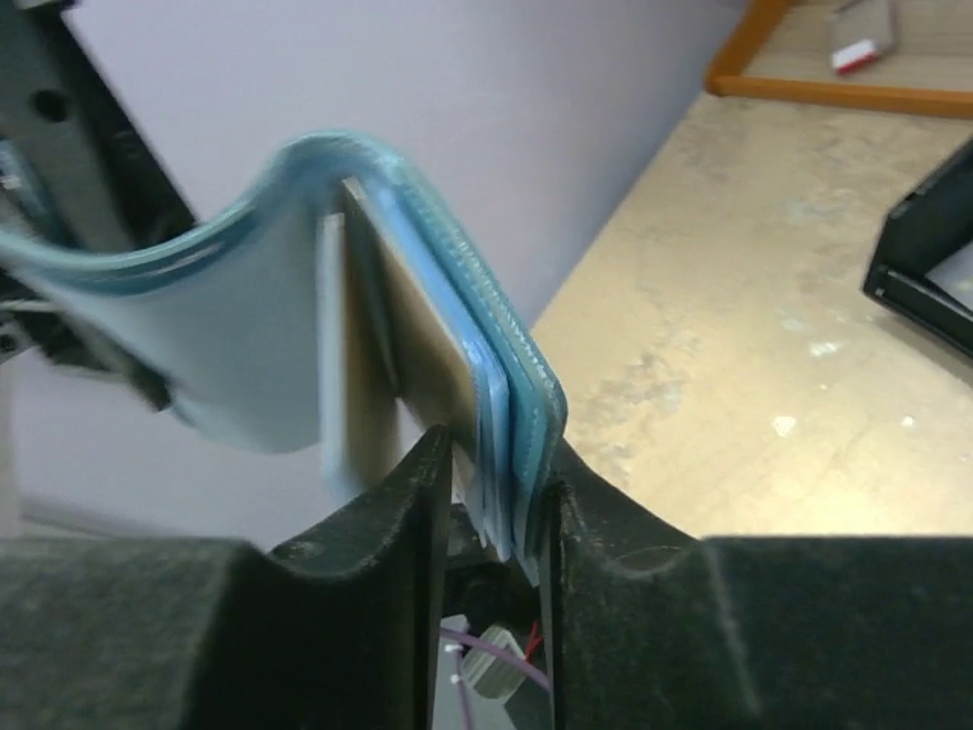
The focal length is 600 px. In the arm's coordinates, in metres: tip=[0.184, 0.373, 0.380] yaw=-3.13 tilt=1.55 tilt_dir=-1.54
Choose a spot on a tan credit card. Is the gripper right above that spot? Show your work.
Tan credit card: pixel (408, 329)
Spot straight below the gripper: (492, 436)
Error right in the picture ≈ 0.005 m, after correcting for the viewing angle (in raw pixels, the point is left of the landing spot)
Error up in the picture ≈ 0.010 m
Picture right, in the arm's axes = (cos(yaw), sin(yaw)) = (cos(-3.13), sin(-3.13)) = (-1.000, -0.012)
Picture up, in the arm's axes = (-sin(yaw), cos(yaw)) = (0.012, -1.000)
Move = error right × picture right + error up × picture up = 0.005 × (-1.000, -0.012) + 0.010 × (0.012, -1.000) = (-0.005, -0.010) m
Goal = tip + move = (0.184, 0.373) + (-0.005, -0.010) = (0.179, 0.363) m
Length of the move = √((-0.005)² + (-0.010)²) = 0.011 m
Lined up (within 0.02 m)? 0.011 < 0.02, so yes
